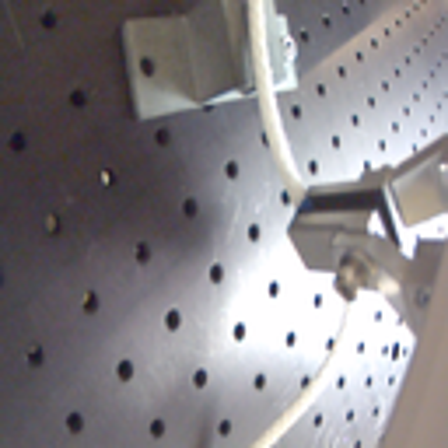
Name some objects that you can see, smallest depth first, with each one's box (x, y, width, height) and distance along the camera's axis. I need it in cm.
- white cable: [248, 0, 56, 206]; 13.1 cm
- metal bracket: [122, 0, 176, 119]; 13.8 cm

